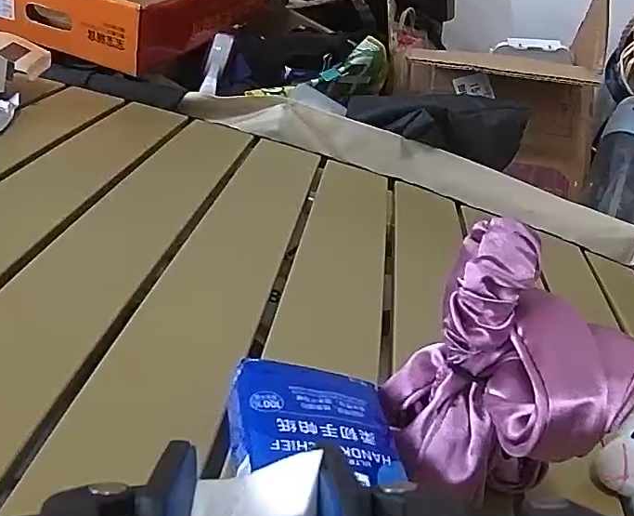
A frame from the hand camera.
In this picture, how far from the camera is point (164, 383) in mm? 268 mm
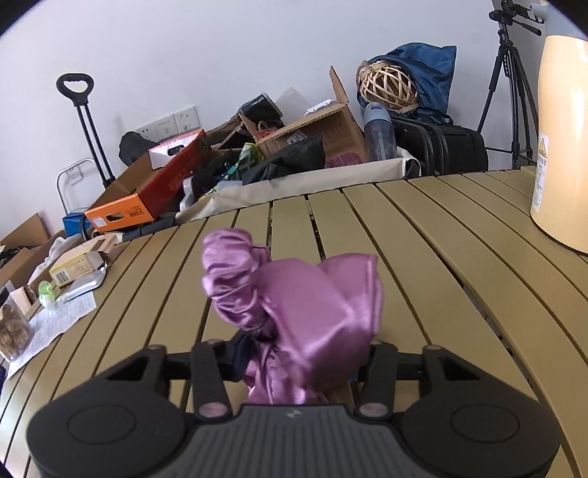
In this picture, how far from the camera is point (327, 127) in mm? 546 mm
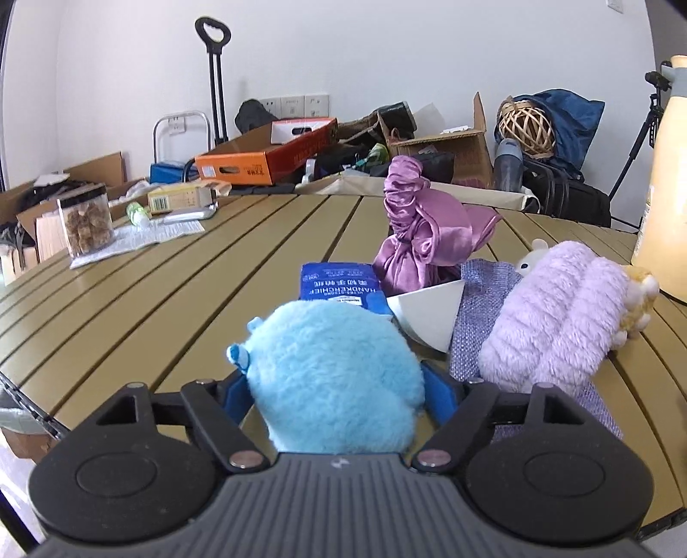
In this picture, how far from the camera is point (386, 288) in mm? 225 mm
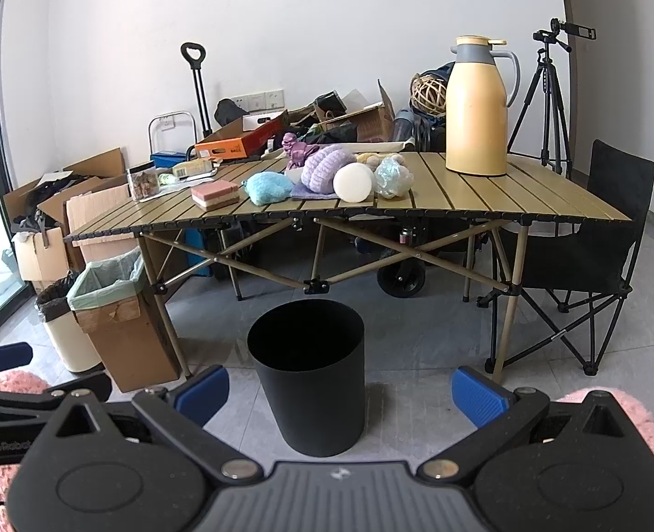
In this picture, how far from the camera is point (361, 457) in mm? 644 mm
